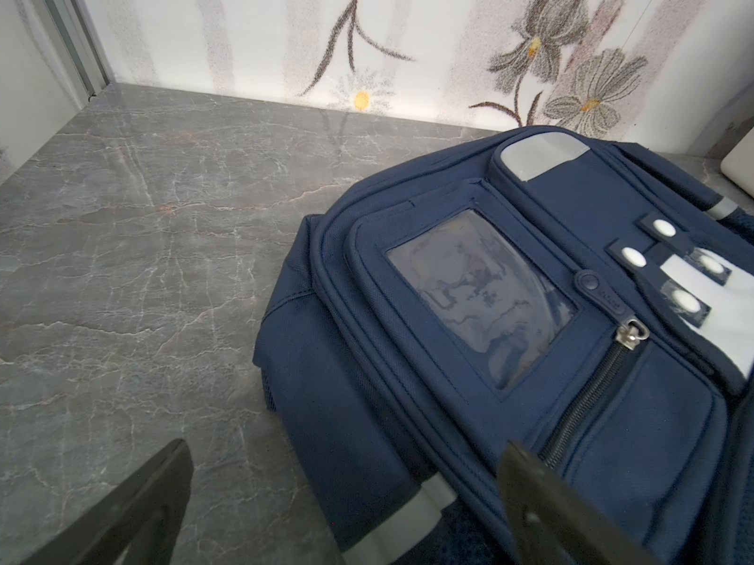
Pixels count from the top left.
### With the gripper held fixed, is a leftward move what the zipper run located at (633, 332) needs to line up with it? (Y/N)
Y

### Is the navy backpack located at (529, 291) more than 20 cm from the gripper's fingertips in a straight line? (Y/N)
N

